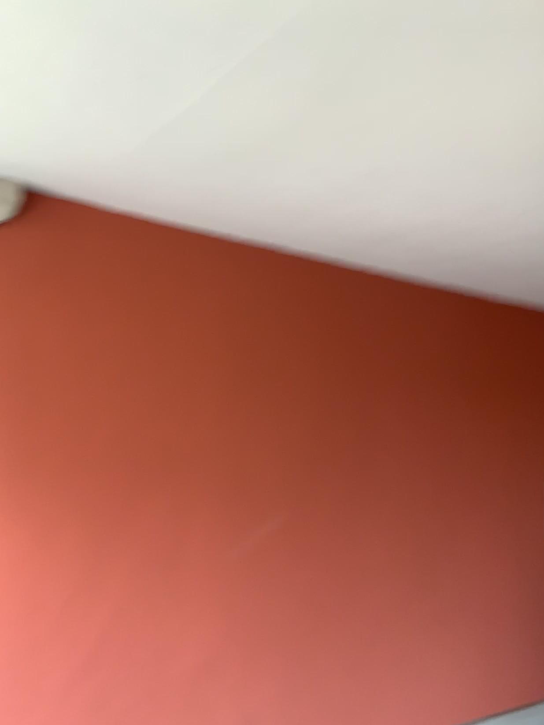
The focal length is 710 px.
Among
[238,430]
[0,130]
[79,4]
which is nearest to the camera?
[79,4]

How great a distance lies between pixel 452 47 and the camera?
127cm

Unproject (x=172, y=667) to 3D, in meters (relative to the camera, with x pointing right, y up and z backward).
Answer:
(-0.31, -0.93, -2.13)

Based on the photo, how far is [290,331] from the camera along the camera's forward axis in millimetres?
2492

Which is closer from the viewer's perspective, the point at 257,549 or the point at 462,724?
the point at 257,549

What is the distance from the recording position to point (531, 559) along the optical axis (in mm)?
3169

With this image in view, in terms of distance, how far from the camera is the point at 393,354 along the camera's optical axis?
2.77m

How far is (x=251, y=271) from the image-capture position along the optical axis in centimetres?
242

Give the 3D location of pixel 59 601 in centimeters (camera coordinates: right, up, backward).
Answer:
(-59, -67, -195)

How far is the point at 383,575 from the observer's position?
8.72 ft

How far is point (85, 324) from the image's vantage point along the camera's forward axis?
2.07 metres

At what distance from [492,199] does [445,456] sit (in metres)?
1.25

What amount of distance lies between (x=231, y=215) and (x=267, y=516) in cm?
100

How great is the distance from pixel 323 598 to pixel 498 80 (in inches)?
70.4

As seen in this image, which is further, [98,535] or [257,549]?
[257,549]

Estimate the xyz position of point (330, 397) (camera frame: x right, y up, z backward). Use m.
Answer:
(0.21, -0.13, -2.57)

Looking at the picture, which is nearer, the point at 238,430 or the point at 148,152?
the point at 148,152

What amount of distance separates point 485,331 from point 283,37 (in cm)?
210

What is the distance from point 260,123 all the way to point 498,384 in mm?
1960

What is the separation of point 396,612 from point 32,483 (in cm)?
149

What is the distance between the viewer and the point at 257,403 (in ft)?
7.84

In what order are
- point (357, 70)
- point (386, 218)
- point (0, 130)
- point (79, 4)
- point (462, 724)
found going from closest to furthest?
point (79, 4), point (357, 70), point (0, 130), point (386, 218), point (462, 724)

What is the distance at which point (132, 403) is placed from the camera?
2.13 metres
